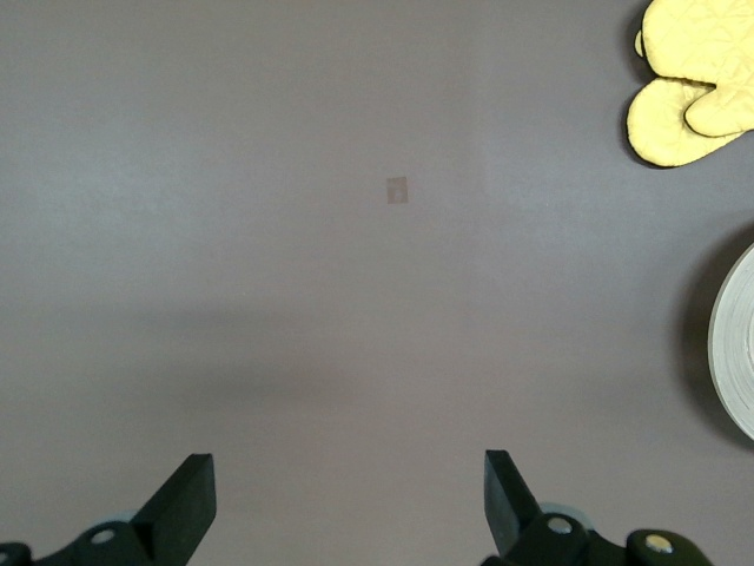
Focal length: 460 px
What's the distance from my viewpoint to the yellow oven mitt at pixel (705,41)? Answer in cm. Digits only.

48.1

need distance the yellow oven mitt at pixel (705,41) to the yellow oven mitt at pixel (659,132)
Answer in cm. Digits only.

9.8

